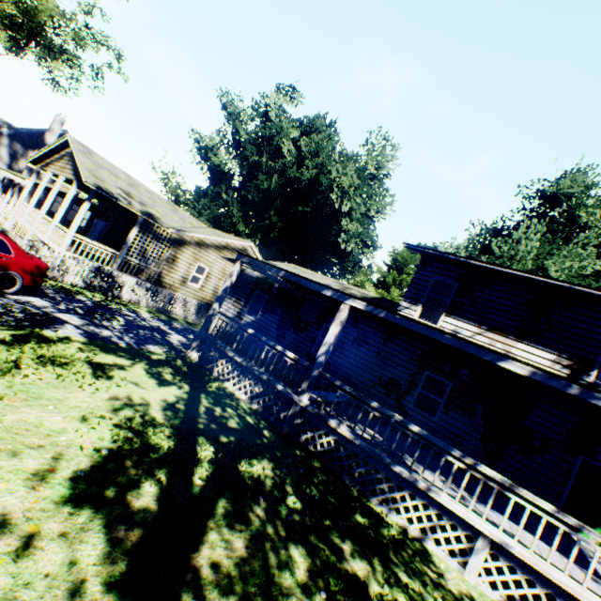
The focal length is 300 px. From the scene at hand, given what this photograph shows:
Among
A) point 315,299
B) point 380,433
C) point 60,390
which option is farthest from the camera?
point 315,299

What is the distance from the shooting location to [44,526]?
3.17 meters

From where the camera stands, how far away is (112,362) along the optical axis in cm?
784

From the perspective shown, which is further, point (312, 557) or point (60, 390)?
point (60, 390)

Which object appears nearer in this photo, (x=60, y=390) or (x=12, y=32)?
(x=60, y=390)

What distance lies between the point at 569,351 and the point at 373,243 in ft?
159

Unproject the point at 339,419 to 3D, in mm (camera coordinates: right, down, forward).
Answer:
(1166, 3555, 8992)

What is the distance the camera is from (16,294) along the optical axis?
9.20 meters

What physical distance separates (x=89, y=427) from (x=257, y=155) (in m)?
50.8

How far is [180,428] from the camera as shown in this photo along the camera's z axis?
6254 millimetres

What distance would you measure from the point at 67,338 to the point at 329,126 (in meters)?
49.5

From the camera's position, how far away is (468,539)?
7742mm

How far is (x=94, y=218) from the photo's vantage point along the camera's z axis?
74.1ft

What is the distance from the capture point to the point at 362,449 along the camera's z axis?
25.1 ft

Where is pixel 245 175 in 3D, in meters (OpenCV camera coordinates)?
(-9.42, -21.50, 51.53)

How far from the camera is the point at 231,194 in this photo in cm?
4912

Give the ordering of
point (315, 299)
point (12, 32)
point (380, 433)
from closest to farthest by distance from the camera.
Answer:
point (380, 433)
point (315, 299)
point (12, 32)

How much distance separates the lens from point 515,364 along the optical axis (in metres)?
6.55

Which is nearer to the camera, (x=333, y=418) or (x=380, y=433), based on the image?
(x=333, y=418)

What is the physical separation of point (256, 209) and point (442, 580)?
51178 mm

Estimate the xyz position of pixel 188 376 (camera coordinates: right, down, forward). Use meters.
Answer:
(-3.54, 2.39, 9.49)

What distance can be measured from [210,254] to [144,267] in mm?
4480

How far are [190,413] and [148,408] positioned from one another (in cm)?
100
